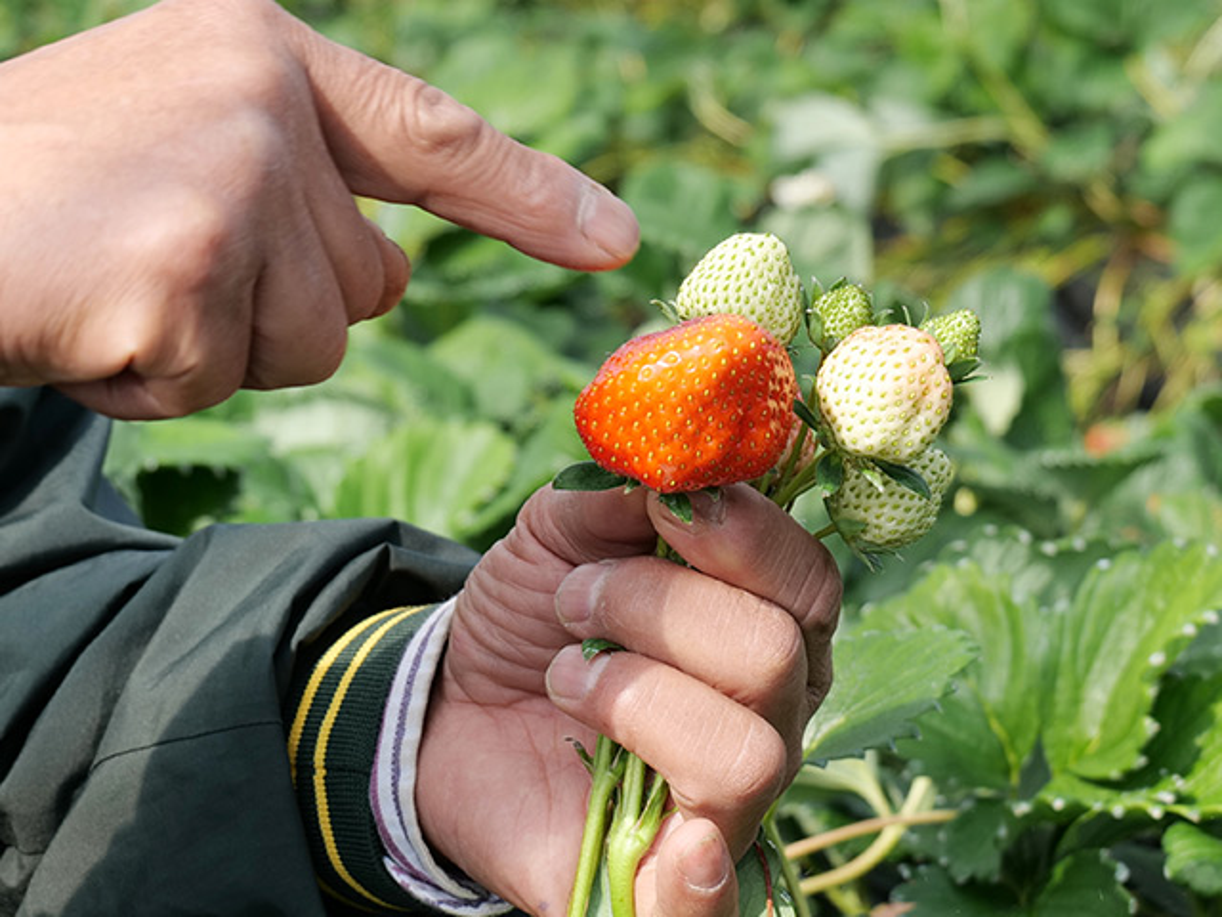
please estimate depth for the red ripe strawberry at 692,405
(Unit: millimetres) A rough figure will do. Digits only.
438
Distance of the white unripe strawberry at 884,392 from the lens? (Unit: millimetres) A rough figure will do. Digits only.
430
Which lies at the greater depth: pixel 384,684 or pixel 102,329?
pixel 384,684
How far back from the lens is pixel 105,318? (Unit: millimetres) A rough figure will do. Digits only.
405
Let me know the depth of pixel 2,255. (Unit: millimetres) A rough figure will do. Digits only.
398
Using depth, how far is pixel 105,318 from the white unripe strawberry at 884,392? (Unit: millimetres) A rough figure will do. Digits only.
157
